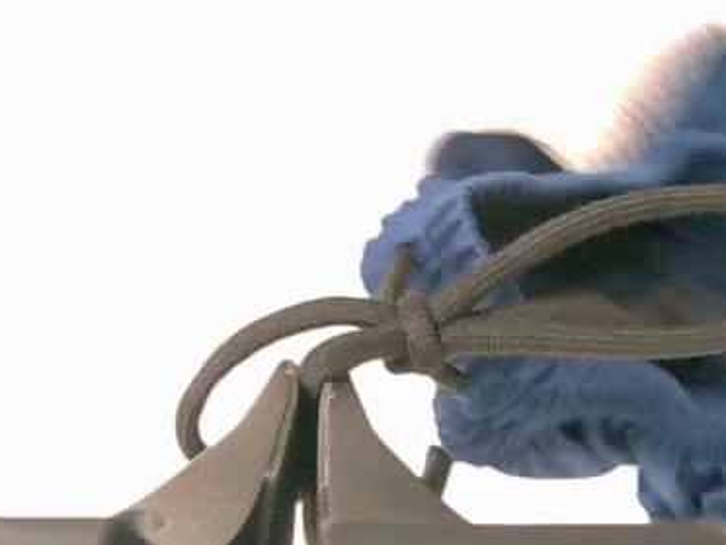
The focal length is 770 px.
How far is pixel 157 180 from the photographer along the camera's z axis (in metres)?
0.528

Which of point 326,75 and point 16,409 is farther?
point 16,409

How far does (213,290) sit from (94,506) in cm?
21.9

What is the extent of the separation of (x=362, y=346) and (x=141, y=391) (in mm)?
574

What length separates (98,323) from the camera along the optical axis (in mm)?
699

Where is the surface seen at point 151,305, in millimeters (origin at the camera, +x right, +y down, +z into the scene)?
(-190, 30, 681)

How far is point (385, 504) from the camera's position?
3.14 inches

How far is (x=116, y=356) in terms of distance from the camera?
69.4 centimetres

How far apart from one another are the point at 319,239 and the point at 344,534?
0.581 meters

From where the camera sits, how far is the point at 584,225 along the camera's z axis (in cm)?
14.5

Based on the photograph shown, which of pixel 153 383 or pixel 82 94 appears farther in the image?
pixel 153 383

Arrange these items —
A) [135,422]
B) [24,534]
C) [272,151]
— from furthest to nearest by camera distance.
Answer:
1. [135,422]
2. [272,151]
3. [24,534]

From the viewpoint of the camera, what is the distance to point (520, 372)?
166 mm

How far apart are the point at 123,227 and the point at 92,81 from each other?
150 millimetres

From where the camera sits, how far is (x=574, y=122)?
1.680ft

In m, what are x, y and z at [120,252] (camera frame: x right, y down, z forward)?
(-0.195, -0.016, 0.609)

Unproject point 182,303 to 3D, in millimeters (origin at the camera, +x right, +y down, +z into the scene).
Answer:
(-159, 28, 669)

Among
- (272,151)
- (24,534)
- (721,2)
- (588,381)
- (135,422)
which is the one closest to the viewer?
(24,534)

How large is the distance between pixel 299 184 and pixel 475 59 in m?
0.159

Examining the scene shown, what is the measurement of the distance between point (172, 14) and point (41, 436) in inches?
18.17

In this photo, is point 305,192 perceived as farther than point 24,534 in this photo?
Yes

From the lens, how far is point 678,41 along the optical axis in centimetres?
45.0

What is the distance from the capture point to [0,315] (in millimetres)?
694
